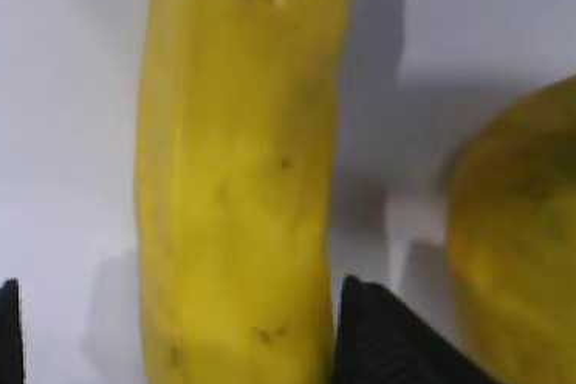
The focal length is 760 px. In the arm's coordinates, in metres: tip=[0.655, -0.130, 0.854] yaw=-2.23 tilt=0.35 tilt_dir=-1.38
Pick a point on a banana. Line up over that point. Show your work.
Banana: pixel (250, 8)
Where the gripper would land: (175, 329)
Gap right in the image: about 0.014 m
Gap up in the image: about 0.052 m
Image right, in the arm's axes = (cos(yaw), sin(yaw)) = (cos(-2.23), sin(-2.23)) = (-0.612, -0.790)
Image up, in the arm's axes = (-sin(yaw), cos(yaw)) = (0.790, -0.612)
Move = gap right * image right + gap up * image up = 0.014 * (-0.612, -0.790) + 0.052 * (0.790, -0.612) = (0.033, -0.043) m
New position = tip + move = (0.655, -0.130) + (0.033, -0.043) = (0.688, -0.173) m
Distance to move = sqrt(0.033^2 + (-0.043)^2) = 0.054 m
Lined up before the move (within 0.02 m)? 0.054 >= 0.02, so no
